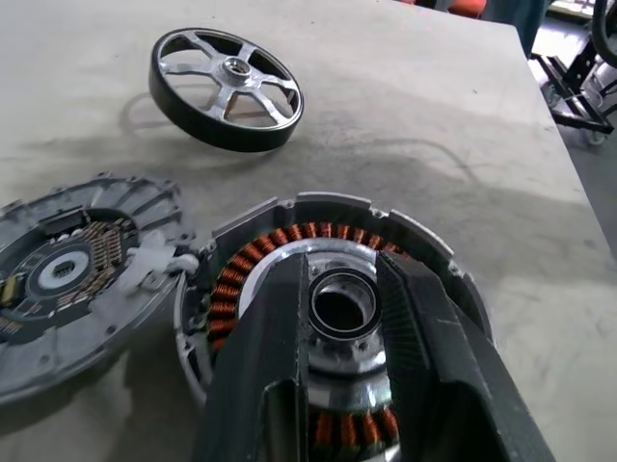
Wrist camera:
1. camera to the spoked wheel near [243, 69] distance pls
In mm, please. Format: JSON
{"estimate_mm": 209}
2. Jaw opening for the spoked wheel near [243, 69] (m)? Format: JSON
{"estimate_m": 0.082}
